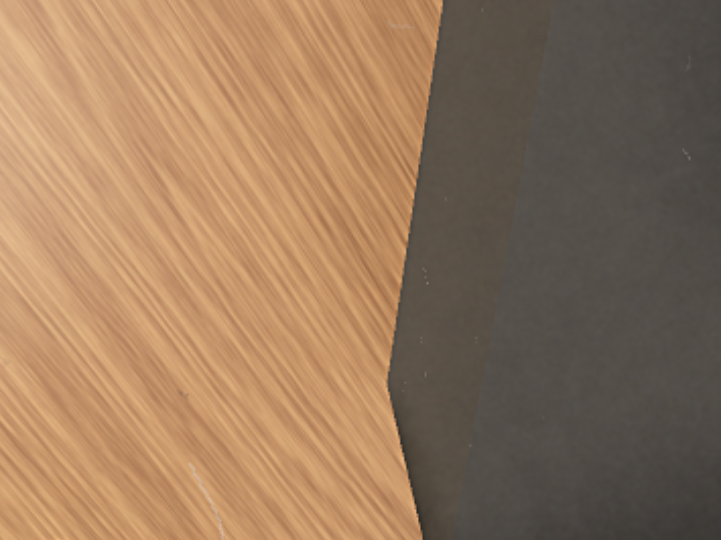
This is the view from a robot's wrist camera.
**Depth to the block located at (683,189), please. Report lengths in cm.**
6.8

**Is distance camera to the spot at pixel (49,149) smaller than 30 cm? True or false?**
true

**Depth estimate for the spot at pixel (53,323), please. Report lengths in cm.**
13.8

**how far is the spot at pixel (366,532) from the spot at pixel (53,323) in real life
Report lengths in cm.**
8.9

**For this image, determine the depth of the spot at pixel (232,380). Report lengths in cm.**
14.4

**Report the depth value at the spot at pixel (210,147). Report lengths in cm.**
13.1

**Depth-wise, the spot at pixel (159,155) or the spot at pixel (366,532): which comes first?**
spot at pixel (159,155)

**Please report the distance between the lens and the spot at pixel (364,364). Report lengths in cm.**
14.4

